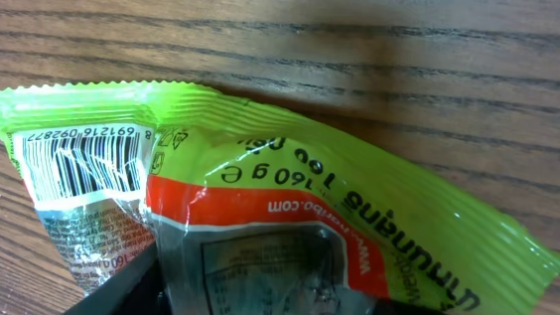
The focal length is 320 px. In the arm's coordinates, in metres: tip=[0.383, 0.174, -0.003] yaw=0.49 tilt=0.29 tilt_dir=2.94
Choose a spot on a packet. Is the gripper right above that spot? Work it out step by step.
Packet: at (305, 226)
Where the gripper would land: (254, 253)
Gap right in the picture ≈ 0.016 m
Gap up in the picture ≈ 0.019 m
Picture right, in the arm's axes = (cos(yaw), sin(yaw)) = (cos(0.49), sin(0.49)) = (0.882, 0.471)
Picture up, in the arm's axes = (-sin(yaw), cos(yaw)) = (-0.471, 0.882)
Move = gap right · picture right + gap up · picture up = 0.016 · (0.882, 0.471) + 0.019 · (-0.471, 0.882) = (0.005, 0.024) m
Target = tip + move = (0.383, 0.174) + (0.005, 0.024) = (0.388, 0.198) m
Distance to move = √(0.005² + 0.024²) = 0.025 m
Lined up (within 0.02 m)? 0.025 ≥ 0.02, so no
